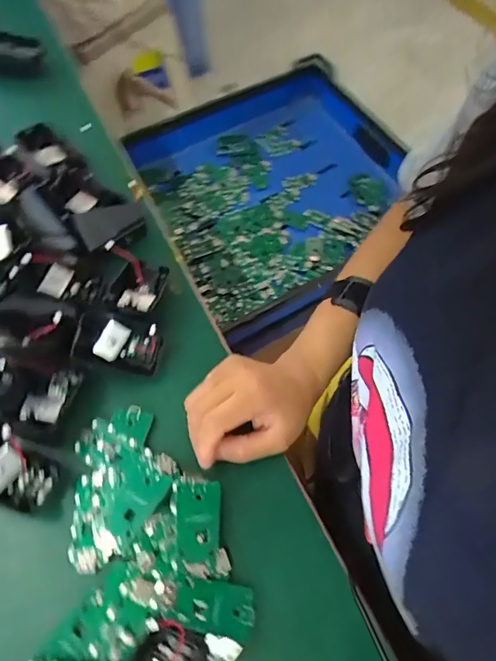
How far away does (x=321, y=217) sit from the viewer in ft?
2.90

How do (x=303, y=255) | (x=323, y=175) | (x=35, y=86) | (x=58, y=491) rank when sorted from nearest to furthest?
(x=58, y=491)
(x=35, y=86)
(x=303, y=255)
(x=323, y=175)

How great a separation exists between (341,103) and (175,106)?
3.228 ft

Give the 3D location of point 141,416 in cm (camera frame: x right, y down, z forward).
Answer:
(-8.7, 7.0, 38.4)

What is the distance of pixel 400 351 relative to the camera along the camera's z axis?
10.38 inches

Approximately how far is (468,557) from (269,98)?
0.97 metres

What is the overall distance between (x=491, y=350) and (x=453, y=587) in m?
0.11

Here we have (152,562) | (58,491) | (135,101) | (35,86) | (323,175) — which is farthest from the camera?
(135,101)

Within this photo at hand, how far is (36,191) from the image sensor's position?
1.417 ft

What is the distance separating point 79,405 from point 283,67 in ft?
7.69

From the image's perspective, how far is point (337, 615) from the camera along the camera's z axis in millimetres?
323

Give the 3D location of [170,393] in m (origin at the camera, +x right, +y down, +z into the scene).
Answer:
(-0.066, 0.053, 0.399)

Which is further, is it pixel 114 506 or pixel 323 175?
pixel 323 175

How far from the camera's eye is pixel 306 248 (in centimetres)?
85.0

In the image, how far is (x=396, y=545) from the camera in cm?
24.3

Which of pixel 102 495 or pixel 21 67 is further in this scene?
pixel 21 67

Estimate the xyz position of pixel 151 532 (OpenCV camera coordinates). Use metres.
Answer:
(-0.068, 0.141, 0.331)

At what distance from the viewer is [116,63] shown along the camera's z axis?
3.801 ft

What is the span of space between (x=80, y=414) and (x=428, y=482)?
0.26m

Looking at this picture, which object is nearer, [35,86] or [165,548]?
[165,548]

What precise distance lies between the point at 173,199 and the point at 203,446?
670 mm

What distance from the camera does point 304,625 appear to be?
321 millimetres

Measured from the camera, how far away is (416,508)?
0.23 m
